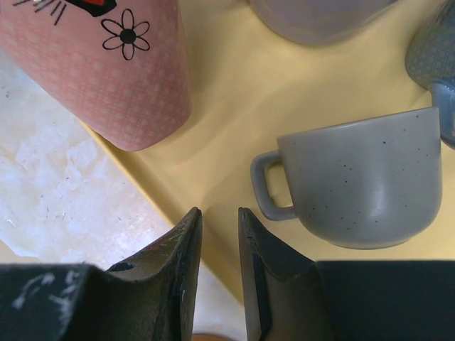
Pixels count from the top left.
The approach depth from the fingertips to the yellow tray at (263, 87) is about 59 mm.
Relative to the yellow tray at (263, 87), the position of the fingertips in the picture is lower.
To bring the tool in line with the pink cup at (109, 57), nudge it left.
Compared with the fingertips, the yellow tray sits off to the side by 24 mm to the right.
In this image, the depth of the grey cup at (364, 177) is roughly 98 mm.
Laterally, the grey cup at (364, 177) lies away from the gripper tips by 52 mm to the right.
